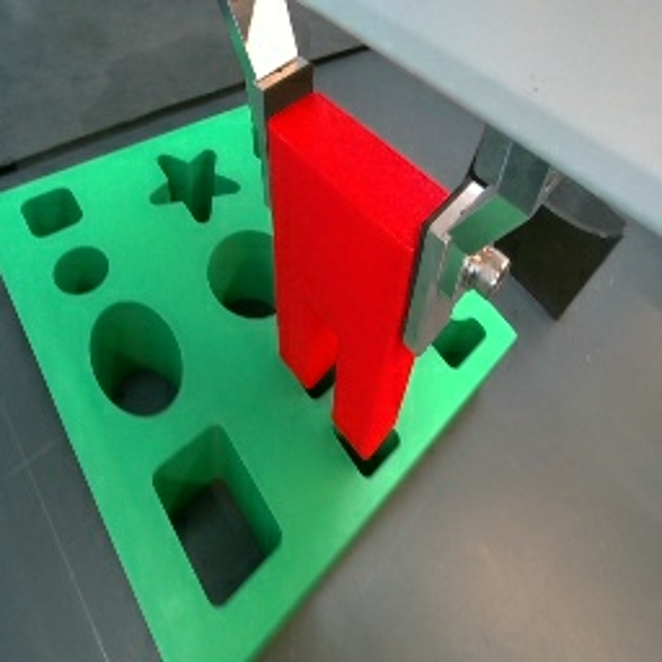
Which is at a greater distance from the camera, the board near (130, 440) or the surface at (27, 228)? surface at (27, 228)
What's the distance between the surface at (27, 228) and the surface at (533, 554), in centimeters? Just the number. 32.4
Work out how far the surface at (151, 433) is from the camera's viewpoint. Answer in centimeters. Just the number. 18.1
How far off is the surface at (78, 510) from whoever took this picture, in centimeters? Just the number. 20.6
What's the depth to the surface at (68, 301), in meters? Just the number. 0.204
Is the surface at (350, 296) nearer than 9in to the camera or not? Yes.
